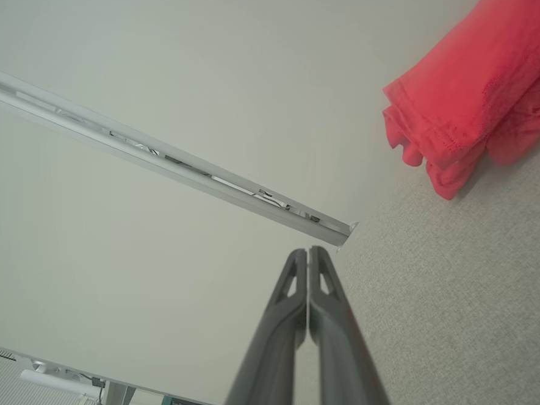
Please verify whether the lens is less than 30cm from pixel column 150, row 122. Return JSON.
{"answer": false}

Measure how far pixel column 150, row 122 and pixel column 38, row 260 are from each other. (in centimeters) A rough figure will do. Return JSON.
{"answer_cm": 54}

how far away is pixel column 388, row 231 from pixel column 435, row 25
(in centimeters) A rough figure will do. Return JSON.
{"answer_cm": 45}

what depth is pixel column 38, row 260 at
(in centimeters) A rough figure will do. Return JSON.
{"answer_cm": 89}

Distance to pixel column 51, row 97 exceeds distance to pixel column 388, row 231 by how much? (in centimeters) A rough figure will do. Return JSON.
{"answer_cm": 38}

